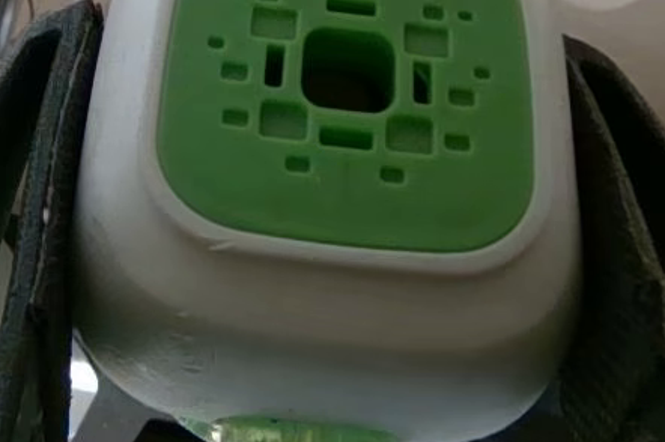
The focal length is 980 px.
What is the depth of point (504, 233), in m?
0.10
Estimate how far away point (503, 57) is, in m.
0.10
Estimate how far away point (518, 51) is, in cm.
10.4
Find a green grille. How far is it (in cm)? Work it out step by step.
Position in the image: (346, 63)
Edges: (165, 63), (531, 108)
Size in the image = √((531 - 165)² + (108 - 63)²) = 369 px
Actual size ≈ 3.8 cm
Distance from the camera = focal length × actual size / size in the image = 980 × 3.8 / 369 = 10.1 cm
